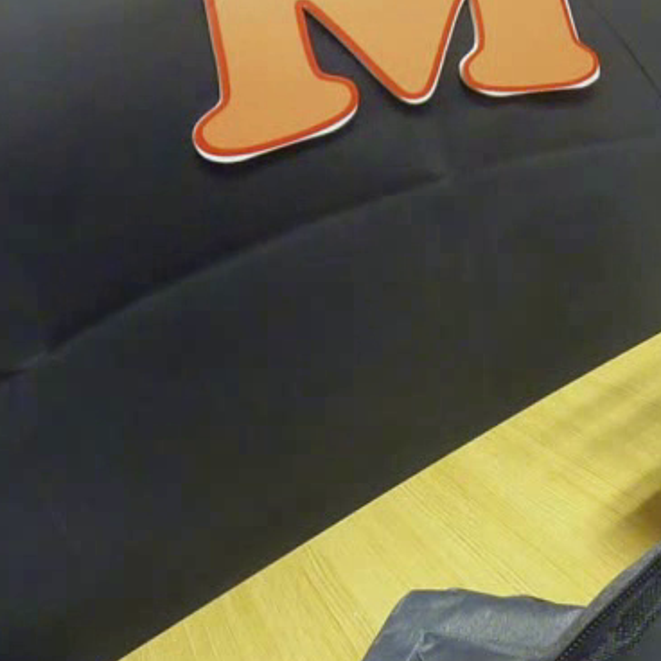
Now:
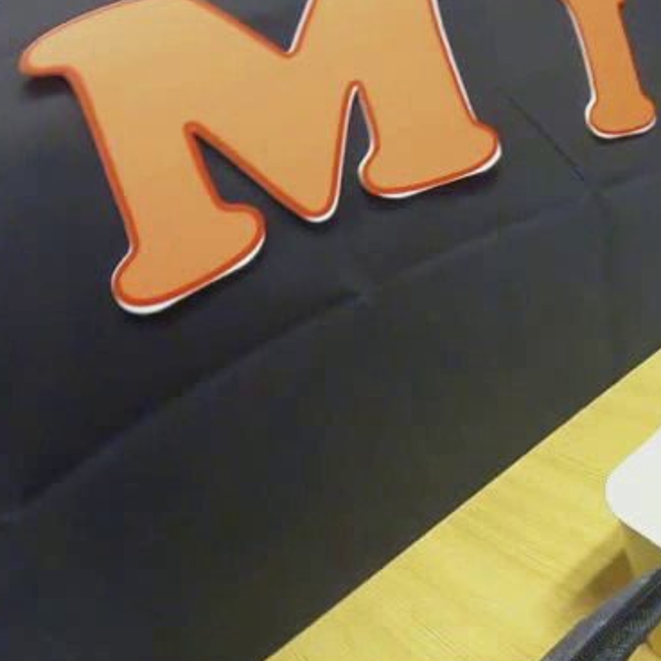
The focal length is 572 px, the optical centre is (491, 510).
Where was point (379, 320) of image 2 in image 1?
[459, 210]
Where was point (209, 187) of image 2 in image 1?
[309, 57]
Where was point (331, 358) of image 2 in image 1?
[404, 239]
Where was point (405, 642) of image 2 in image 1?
[436, 551]
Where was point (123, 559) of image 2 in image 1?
[147, 424]
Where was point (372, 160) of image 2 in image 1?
[474, 58]
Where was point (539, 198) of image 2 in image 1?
[630, 125]
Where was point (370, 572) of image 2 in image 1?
[406, 478]
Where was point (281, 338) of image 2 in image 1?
[357, 210]
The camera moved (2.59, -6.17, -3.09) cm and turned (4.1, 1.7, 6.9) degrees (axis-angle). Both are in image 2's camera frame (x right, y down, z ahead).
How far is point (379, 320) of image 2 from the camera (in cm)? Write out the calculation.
Match in image 1: (459, 210)
Lens distortion: too large to triangulate
Estimated depth ≈ 47.2 cm
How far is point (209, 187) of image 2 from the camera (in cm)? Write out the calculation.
Match in image 1: (309, 57)
Lens distortion: too large to triangulate
Estimated depth ≈ 31.3 cm
